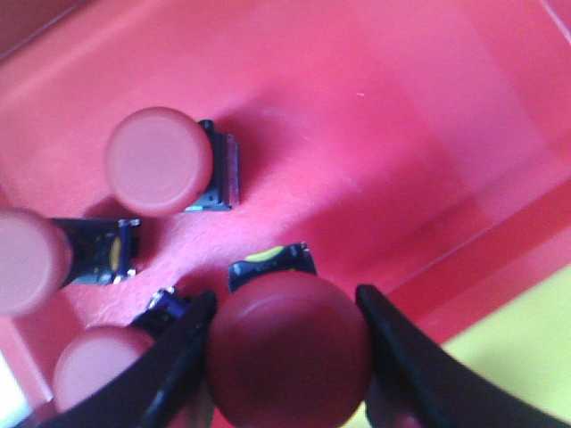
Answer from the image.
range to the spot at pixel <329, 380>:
8.6 cm
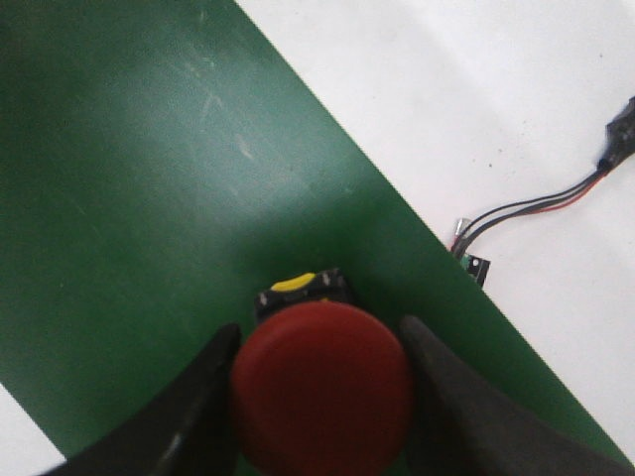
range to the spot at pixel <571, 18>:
24.3 cm
